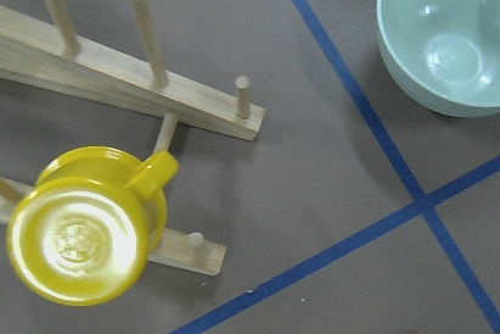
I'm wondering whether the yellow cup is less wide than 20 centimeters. Yes
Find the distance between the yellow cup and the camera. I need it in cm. 27
